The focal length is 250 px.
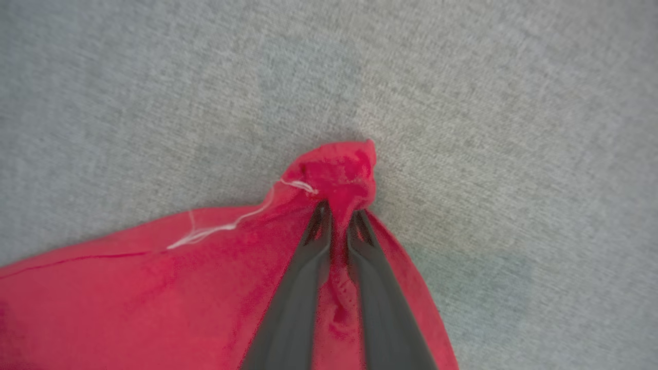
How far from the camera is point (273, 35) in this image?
79 millimetres

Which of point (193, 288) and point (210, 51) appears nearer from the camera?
point (210, 51)

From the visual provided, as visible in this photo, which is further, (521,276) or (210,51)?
(521,276)

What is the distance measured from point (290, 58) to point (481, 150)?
0.242ft

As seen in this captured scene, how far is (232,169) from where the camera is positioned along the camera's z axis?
0.091 metres

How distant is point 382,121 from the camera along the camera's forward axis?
87 mm

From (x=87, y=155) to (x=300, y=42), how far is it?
0.287 feet

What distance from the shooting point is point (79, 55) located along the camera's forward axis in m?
0.080

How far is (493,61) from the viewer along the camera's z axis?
83mm

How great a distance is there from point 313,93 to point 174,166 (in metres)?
0.057

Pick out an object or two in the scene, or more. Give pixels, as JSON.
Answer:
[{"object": "loose white thread", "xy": [225, 225]}]

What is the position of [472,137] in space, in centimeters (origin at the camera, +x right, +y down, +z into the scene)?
(5.1, -1.6, 8.9)

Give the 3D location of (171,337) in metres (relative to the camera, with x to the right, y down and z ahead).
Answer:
(-0.069, 0.068, 0.108)

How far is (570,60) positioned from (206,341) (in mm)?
179

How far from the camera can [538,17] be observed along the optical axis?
0.080 m

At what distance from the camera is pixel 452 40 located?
81 millimetres

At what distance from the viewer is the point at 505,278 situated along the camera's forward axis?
0.345 ft
